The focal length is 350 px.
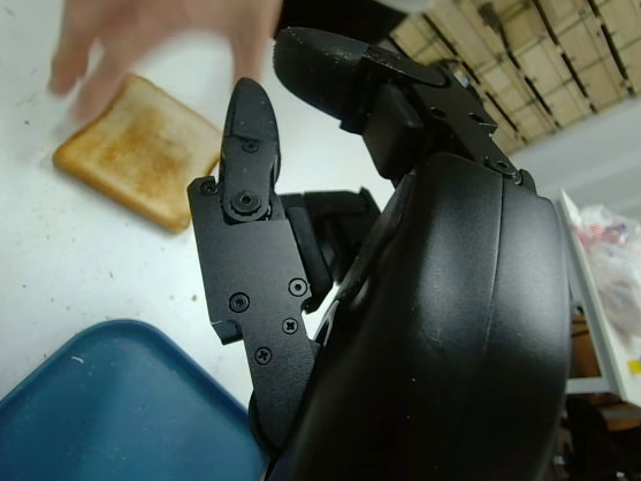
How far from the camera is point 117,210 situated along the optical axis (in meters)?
0.24

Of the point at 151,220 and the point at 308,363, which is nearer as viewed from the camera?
the point at 308,363

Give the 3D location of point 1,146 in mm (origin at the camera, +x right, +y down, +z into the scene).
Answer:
(-193, -57, 207)

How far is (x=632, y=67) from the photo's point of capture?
8.337 ft

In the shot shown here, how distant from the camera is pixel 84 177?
0.23 m

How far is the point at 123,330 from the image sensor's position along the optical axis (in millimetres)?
214

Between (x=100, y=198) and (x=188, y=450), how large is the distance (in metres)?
0.17

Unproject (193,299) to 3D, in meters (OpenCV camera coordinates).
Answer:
(-0.094, 0.044, 0.259)

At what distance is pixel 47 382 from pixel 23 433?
0.081ft

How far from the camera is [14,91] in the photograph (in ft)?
0.73

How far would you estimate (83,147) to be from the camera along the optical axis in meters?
0.23

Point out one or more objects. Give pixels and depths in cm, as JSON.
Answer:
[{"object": "toast", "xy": [139, 151], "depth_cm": 25.5}]

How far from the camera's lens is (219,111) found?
1.063 feet

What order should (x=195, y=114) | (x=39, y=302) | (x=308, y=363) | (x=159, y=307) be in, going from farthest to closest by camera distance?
(x=195, y=114)
(x=159, y=307)
(x=39, y=302)
(x=308, y=363)

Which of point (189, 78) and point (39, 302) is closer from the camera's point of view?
point (39, 302)

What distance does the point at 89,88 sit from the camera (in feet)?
0.72

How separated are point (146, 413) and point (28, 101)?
214 millimetres

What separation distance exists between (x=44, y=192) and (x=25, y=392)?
0.12 m
